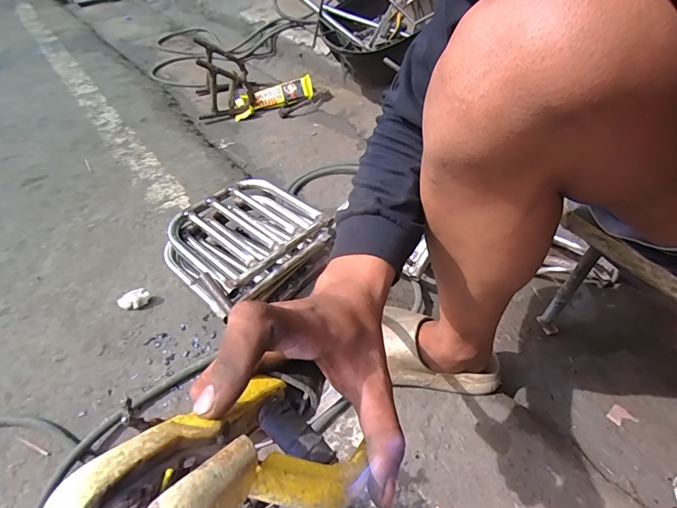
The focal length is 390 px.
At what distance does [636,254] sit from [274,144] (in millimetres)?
1053

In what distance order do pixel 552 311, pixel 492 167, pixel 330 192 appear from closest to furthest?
1. pixel 492 167
2. pixel 552 311
3. pixel 330 192

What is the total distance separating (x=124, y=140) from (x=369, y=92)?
2.599 ft

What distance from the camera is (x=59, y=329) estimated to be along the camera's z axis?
769mm

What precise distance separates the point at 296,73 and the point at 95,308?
3.752 ft

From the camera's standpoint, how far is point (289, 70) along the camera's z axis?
1576 millimetres

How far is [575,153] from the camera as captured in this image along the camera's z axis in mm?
236

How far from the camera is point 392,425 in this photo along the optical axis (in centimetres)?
21.2

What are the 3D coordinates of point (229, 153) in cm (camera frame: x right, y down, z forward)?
(-33.8, -31.7, 125.8)

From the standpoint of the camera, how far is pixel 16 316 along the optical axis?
806mm

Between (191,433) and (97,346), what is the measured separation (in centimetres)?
69.3

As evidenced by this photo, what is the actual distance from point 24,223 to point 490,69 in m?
1.156

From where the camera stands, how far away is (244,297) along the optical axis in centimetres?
67.2

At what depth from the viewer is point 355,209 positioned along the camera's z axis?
33.7cm

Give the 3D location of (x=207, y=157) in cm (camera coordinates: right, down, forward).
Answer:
(-37.9, -28.3, 117.3)

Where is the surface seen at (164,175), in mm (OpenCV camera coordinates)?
(-474, -217, 1112)

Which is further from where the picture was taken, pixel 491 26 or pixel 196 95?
pixel 196 95

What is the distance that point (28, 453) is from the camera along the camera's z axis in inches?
24.10

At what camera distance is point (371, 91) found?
1.282 metres

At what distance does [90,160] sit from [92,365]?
72.5cm

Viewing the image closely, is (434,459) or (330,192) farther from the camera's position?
(330,192)

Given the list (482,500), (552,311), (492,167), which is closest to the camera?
(492,167)

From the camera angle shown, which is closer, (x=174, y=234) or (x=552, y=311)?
(x=552, y=311)
